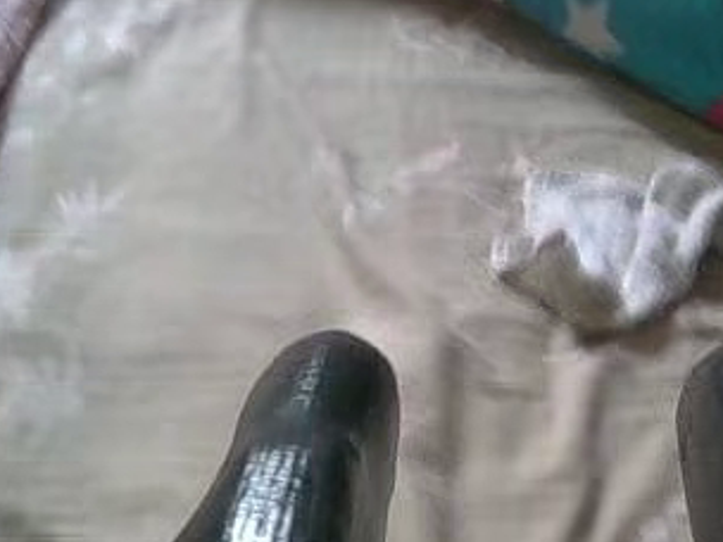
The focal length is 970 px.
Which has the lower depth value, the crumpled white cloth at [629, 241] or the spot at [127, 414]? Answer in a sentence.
Of the crumpled white cloth at [629, 241] and the spot at [127, 414], the one in front from the camera's view is the spot at [127, 414].
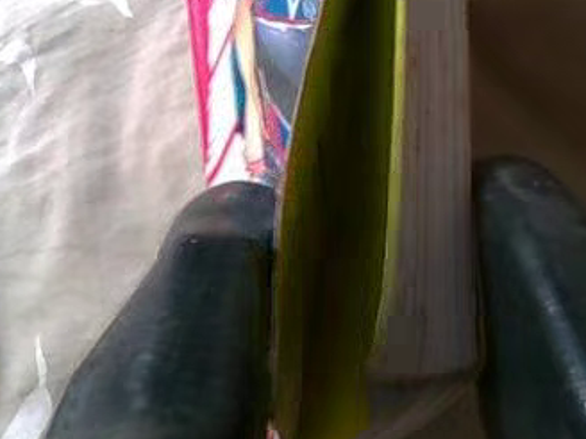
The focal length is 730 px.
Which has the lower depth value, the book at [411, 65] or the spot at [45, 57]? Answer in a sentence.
Of the book at [411, 65] and the spot at [45, 57], the one in front from the camera's view is the book at [411, 65].
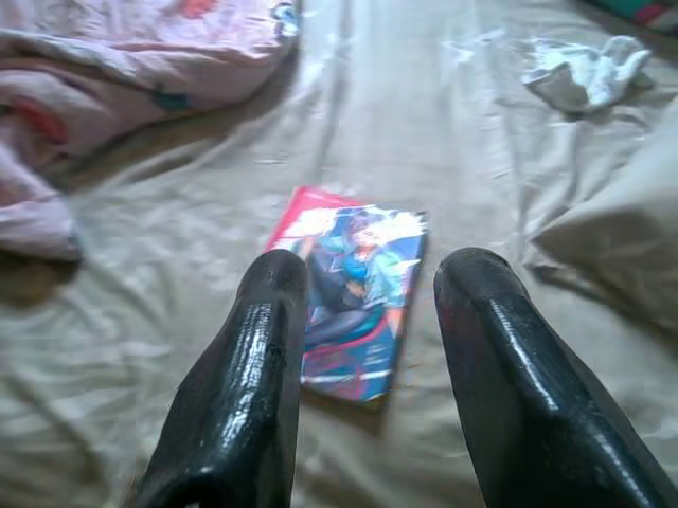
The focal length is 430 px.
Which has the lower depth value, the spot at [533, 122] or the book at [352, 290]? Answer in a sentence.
Of the spot at [533, 122] and the book at [352, 290], the one in front from the camera's view is the book at [352, 290].
